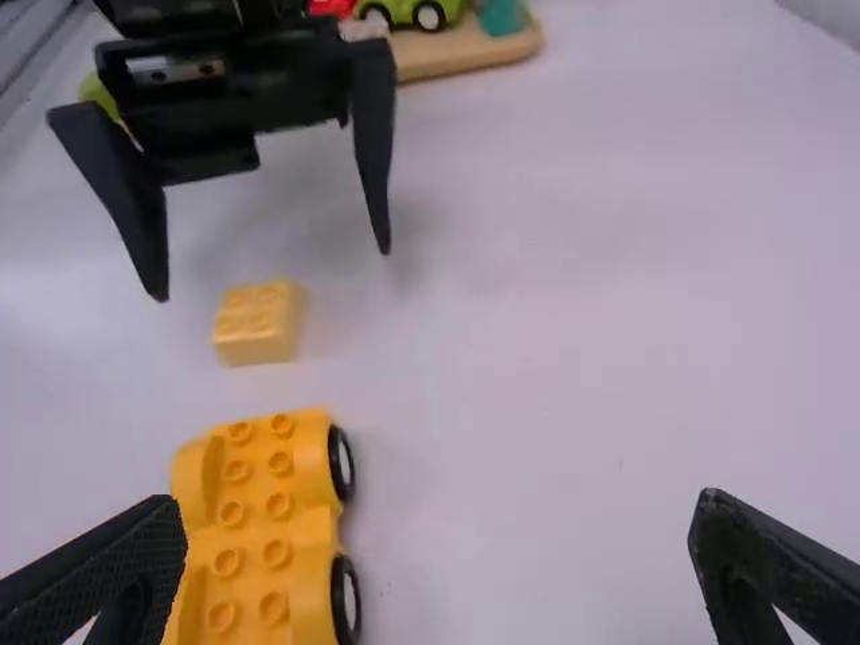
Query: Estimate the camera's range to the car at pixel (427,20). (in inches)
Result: roughly 17.8 inches
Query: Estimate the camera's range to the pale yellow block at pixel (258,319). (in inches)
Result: roughly 9.5 inches
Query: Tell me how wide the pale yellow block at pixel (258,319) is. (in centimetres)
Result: roughly 4.0 centimetres
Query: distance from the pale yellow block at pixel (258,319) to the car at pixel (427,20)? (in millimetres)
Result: roughly 345 millimetres
